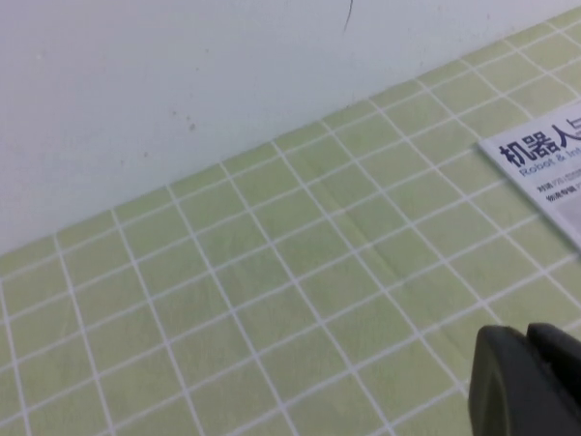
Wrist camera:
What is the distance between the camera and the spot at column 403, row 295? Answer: about 416 millimeters
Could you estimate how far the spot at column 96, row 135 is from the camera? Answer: about 465 millimeters
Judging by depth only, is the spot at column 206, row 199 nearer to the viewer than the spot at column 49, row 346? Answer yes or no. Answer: no
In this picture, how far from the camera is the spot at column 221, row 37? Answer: about 457 millimeters
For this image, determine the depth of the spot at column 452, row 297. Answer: about 409 millimeters
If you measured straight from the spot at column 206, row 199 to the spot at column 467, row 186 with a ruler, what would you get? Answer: about 221 millimeters
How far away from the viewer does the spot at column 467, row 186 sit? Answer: about 479 millimeters
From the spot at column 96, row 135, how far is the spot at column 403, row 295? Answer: about 268 millimeters
